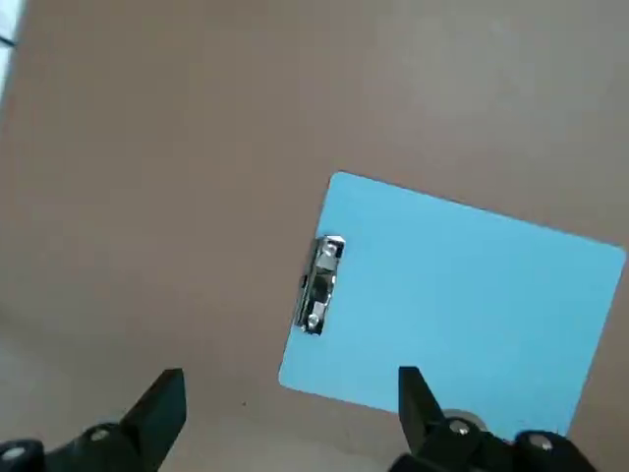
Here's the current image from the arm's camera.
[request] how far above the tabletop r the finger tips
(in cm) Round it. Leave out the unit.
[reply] 22
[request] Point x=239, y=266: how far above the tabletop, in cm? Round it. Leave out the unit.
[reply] 0
